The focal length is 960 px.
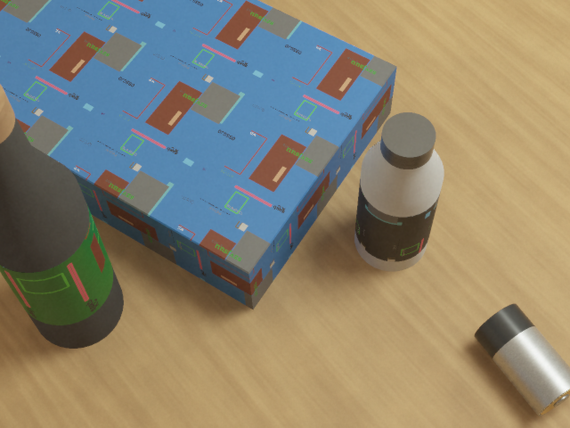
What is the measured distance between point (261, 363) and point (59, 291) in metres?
0.14

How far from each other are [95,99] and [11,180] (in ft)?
0.62

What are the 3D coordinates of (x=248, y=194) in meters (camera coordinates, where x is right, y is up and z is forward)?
(-0.023, 0.012, 0.600)

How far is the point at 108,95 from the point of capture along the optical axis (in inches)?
25.15

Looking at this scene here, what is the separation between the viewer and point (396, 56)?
28.35 inches

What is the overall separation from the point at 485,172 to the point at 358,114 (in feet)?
0.35

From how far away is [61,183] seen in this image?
491 millimetres

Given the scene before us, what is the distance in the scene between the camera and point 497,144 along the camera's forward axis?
682 mm

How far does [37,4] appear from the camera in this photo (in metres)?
0.68

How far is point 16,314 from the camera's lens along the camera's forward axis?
625mm

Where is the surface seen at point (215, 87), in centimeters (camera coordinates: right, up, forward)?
(-4.7, 8.4, 64.0)

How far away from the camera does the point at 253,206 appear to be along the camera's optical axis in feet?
1.96

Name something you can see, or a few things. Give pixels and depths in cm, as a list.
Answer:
- battery [527, 359]: 57.2 cm
- bottle [398, 193]: 55.3 cm

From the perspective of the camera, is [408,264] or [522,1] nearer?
[408,264]

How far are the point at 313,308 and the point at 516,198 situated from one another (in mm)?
161

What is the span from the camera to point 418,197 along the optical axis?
1.822ft
